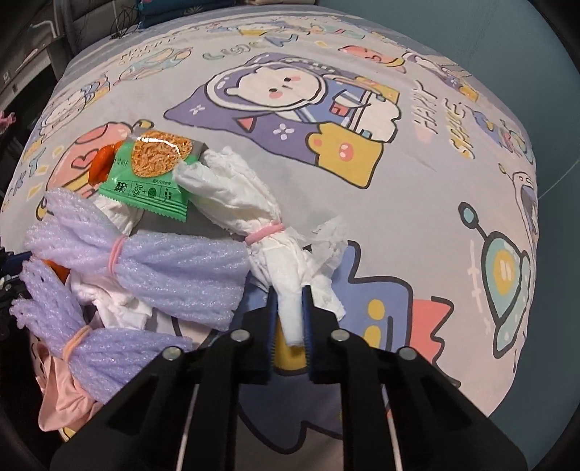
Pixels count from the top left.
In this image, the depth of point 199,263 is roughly 10.7 centimetres.
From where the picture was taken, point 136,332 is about 8.5 centimetres away.
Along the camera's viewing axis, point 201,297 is 10.2 centimetres out.
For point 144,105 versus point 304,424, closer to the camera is point 304,424.
